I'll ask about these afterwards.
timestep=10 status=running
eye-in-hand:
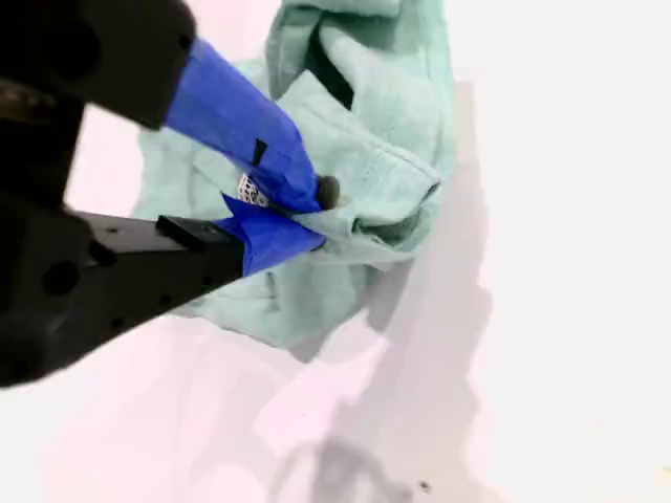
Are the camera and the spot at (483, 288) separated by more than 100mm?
Yes.
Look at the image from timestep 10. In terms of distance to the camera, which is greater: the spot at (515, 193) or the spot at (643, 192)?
spot at (515, 193)
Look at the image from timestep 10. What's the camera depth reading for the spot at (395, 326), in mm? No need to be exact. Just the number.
154
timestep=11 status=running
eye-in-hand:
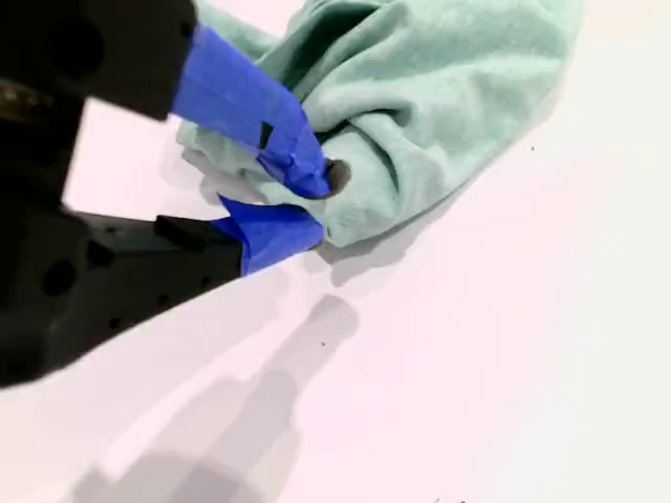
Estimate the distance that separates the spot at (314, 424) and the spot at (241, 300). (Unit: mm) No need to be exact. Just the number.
51
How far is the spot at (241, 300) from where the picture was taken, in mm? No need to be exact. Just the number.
142
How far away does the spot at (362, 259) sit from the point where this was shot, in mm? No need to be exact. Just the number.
138
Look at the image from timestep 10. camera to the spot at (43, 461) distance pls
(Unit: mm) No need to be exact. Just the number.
365
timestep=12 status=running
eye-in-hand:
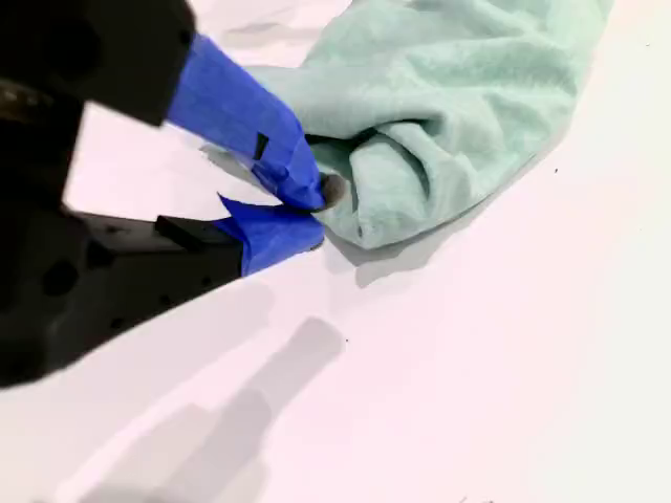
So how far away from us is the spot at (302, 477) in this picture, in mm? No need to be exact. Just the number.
101
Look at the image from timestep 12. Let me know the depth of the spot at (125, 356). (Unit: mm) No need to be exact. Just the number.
137
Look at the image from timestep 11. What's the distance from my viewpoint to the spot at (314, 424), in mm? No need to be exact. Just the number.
110
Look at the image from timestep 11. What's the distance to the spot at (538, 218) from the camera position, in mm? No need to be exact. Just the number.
129
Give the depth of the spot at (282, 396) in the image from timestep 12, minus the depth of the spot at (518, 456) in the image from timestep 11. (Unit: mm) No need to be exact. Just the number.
23
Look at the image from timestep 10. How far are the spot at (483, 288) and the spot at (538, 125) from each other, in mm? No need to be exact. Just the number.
54
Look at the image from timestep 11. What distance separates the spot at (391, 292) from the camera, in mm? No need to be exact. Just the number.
127
